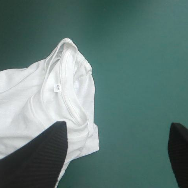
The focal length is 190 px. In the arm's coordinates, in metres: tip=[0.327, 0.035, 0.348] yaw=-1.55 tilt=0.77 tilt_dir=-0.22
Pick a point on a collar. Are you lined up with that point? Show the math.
Collar: at (70, 94)
Going straight down, the gripper lands at: (83, 153)
Error right in the image: about -0.036 m
Error up in the image: about 0.105 m
Image right, in the arm's axes = (cos(yaw), sin(yaw)) = (cos(-1.55), sin(-1.55)) = (0.021, -1.000)
Image up, in the arm's axes = (-sin(yaw), cos(yaw)) = (1.000, 0.021)
Move = error right * image right + error up * image up = -0.036 * (0.021, -1.000) + 0.105 * (1.000, 0.021) = (0.104, 0.038) m
New position = tip + move = (0.327, 0.035) + (0.104, 0.038) = (0.431, 0.073) m
Distance to move = sqrt(0.104^2 + 0.038^2) = 0.111 m
Lined up (within 0.02 m)? 0.111 >= 0.02, so no
